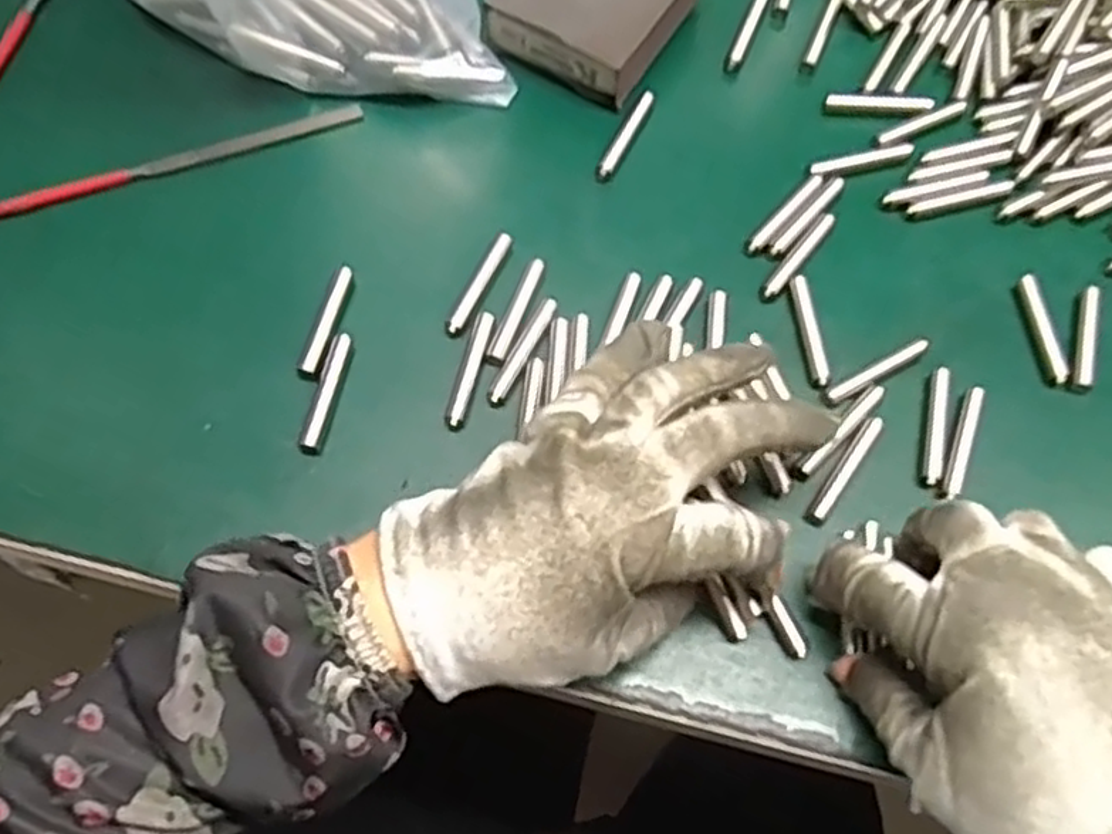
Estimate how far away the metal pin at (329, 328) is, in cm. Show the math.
Edge pixels: (349, 266), (304, 377)
Real size: about 4.6 cm
Apparent size = sqrt((349 - 304)^2 + (377 - 266)^2) = 120 px
Focal length: about 920 px
Depth = focal length * real size / apparent size = 920 * 4.6 / 120 = 35.3 cm
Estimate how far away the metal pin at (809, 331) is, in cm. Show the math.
Edge pixels: (796, 275), (822, 388)
Real size: about 4.6 cm
Apparent size = sqrt((822 - 796)^2 + (388 - 275)^2) = 116 px
Depth = focal length * real size / apparent size = 920 * 4.6 / 116 = 36.5 cm
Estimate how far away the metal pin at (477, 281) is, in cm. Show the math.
Edge pixels: (509, 234), (449, 335)
Real size: about 4.7 cm
Apparent size = sqrt((509 - 449)^2 + (335 - 234)^2) = 117 px
Depth = focal length * real size / apparent size = 920 * 4.7 / 117 = 37.0 cm
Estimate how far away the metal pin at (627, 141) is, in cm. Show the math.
Edge pixels: (653, 92), (598, 180)
Real size: about 4.5 cm
Apparent size = sqrt((653 - 598)^2 + (180 - 92)^2) = 104 px
Depth = focal length * real size / apparent size = 920 * 4.5 / 104 = 39.8 cm
